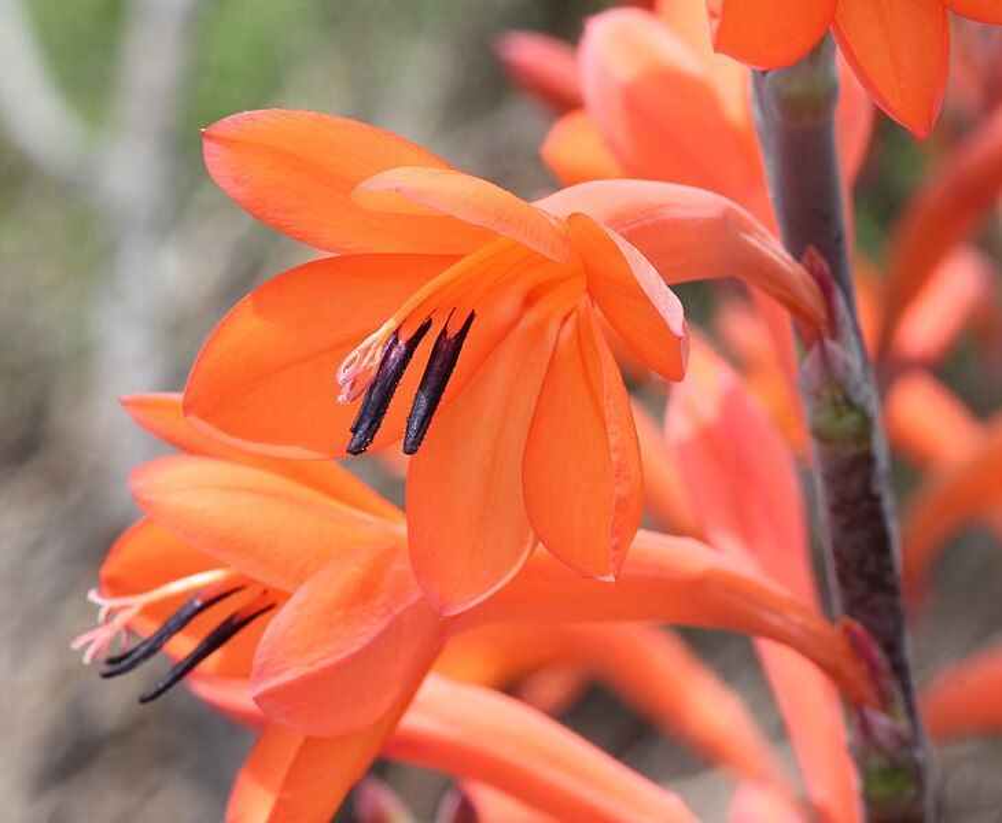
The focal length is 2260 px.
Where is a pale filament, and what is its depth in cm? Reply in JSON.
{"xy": [419, 312], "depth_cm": 18.0}
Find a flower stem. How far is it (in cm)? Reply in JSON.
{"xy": [846, 414], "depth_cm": 19.6}
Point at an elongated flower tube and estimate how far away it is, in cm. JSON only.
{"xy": [378, 631], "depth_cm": 18.2}
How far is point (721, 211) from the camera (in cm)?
18.2
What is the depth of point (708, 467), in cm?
23.1
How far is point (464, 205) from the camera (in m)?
0.160
